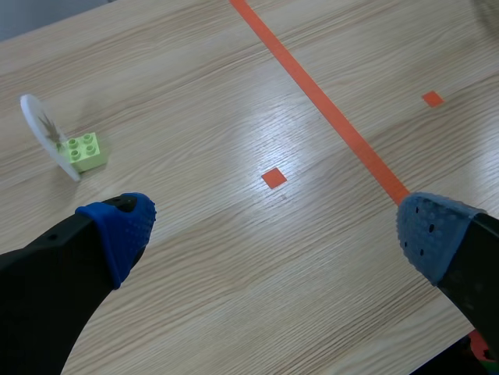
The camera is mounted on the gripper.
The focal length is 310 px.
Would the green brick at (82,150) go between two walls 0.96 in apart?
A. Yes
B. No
B
